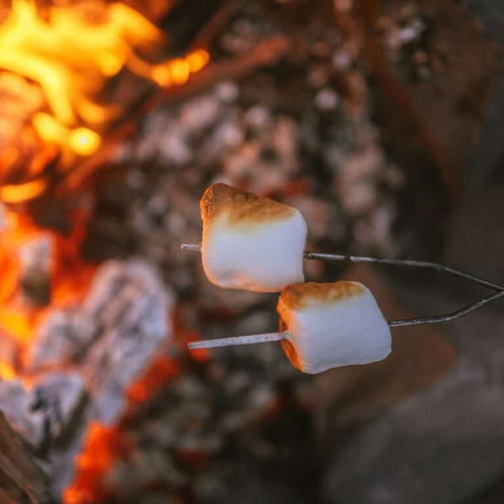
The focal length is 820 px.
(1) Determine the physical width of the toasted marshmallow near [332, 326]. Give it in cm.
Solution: 2.7
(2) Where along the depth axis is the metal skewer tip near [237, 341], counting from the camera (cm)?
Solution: 24.1
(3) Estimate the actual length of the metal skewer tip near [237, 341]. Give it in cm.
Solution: 2.9
